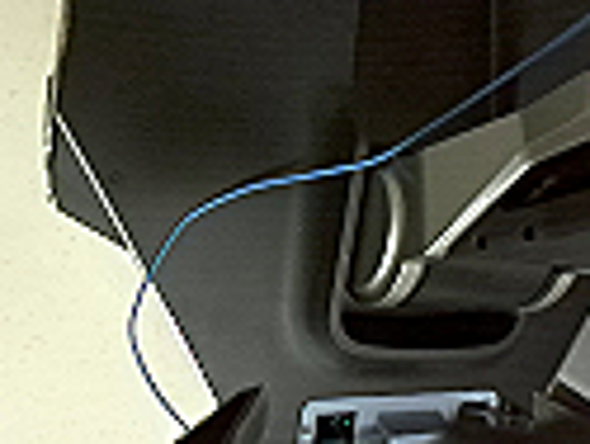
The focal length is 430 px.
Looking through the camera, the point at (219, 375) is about 13.8in away.
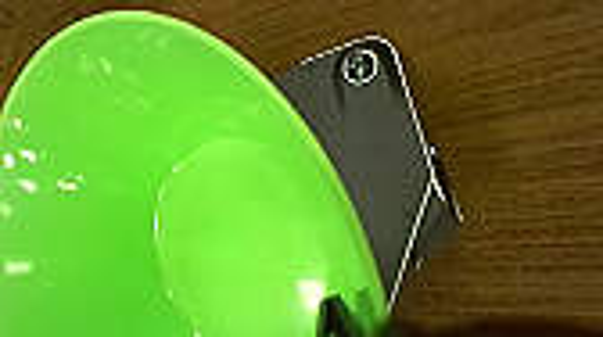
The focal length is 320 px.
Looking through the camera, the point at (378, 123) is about 18.4in away.
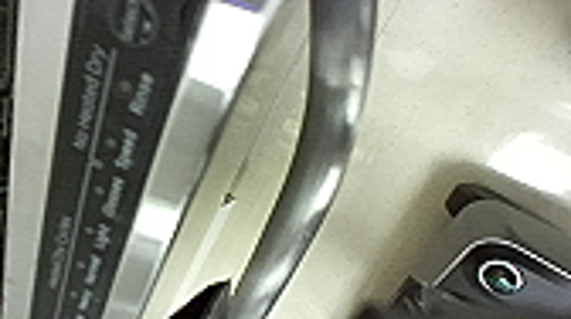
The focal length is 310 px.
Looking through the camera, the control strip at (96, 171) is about 6.2in away.
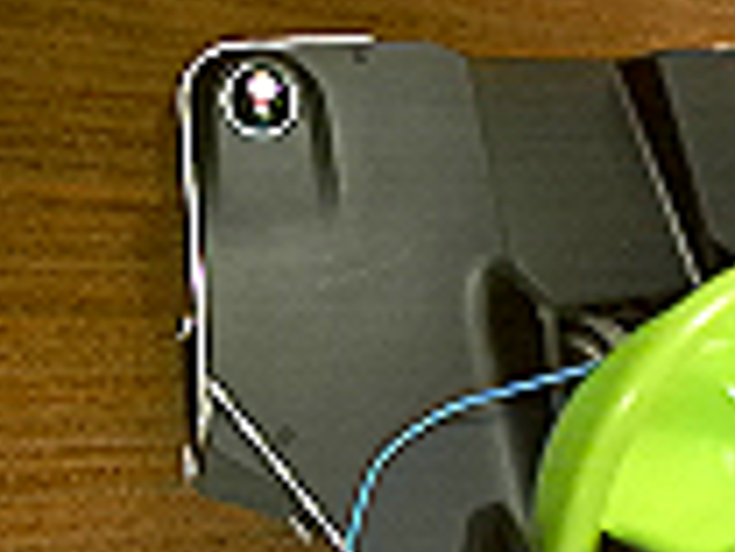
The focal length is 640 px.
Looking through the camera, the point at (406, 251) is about 18.3in away.
